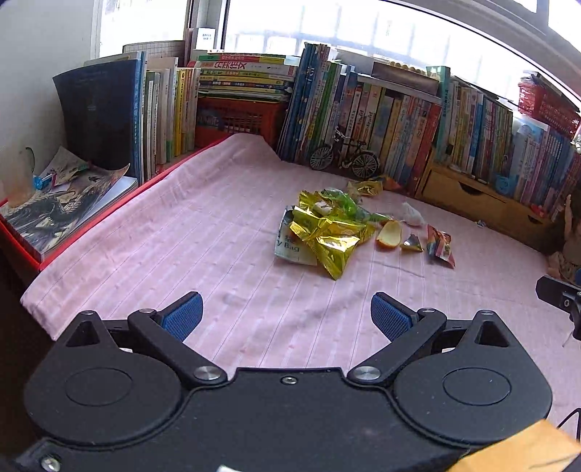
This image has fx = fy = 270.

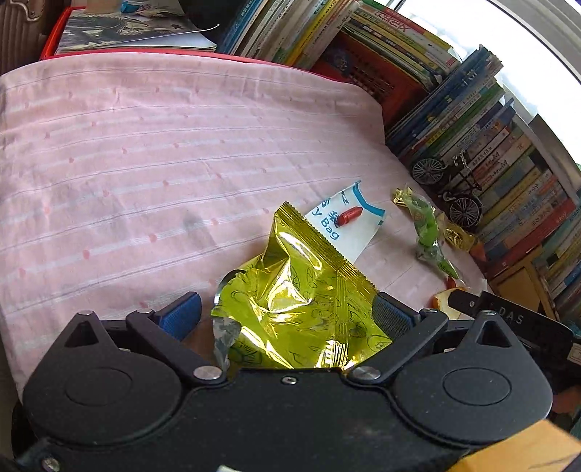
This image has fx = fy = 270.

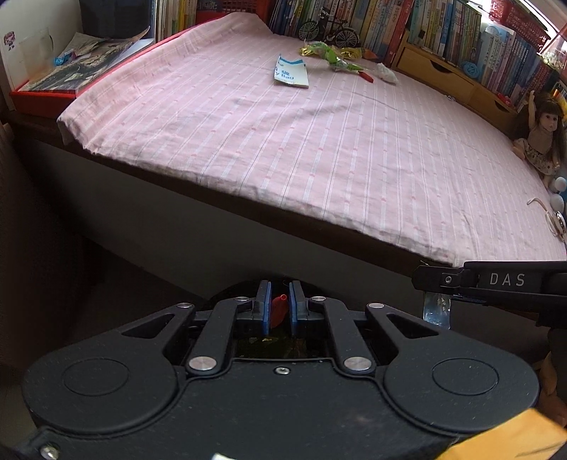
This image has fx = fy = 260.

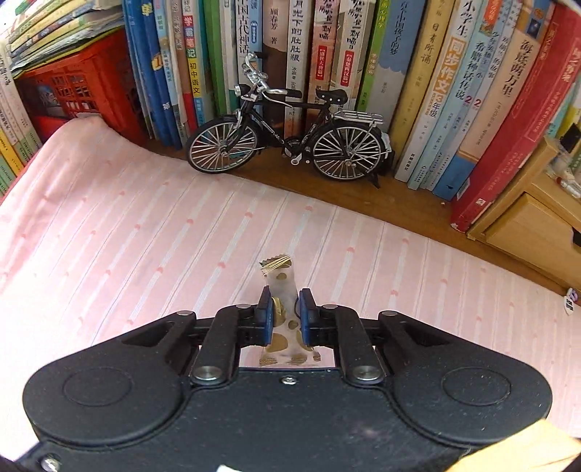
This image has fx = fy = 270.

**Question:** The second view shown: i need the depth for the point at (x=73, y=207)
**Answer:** 0.148 m

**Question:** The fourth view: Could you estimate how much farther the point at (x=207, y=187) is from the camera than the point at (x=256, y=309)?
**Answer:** 0.139 m

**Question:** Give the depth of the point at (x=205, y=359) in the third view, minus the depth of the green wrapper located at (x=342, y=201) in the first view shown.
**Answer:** -0.346 m

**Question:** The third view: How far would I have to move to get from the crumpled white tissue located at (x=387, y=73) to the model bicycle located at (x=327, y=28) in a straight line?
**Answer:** 0.245 m

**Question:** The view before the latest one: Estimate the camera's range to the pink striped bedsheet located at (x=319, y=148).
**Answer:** 0.329 m

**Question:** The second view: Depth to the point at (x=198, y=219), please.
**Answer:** 0.196 m

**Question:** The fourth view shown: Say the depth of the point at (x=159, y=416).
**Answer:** 0.043 m

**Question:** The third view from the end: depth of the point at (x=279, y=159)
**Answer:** 0.288 m

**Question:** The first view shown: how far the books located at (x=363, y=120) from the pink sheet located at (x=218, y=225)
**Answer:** 0.435 m

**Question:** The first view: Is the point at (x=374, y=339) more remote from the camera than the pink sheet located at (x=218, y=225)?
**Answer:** no

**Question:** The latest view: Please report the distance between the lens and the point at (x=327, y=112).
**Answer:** 0.202 m

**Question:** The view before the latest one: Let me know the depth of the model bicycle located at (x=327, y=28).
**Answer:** 0.595 m

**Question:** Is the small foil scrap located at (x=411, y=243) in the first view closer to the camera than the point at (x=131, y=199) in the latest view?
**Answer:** no

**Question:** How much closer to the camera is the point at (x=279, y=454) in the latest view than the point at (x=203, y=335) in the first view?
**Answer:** 0.230 m

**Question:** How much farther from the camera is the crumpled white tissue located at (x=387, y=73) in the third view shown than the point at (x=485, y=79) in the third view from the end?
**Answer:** 0.179 m

